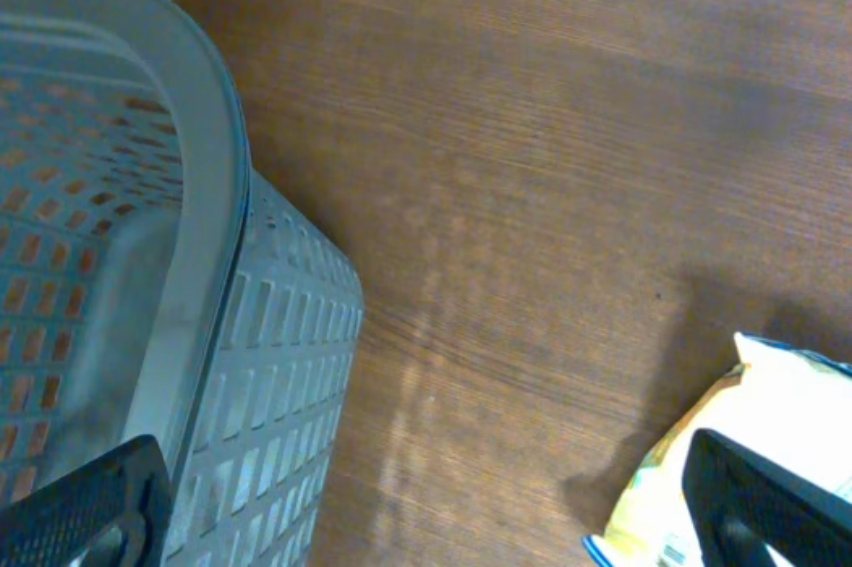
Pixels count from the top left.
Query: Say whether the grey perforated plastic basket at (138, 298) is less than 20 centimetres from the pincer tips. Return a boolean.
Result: false
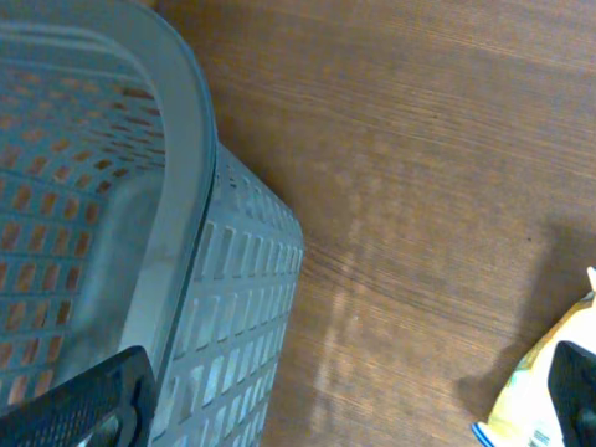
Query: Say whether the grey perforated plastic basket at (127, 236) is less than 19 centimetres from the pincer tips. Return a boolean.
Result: false
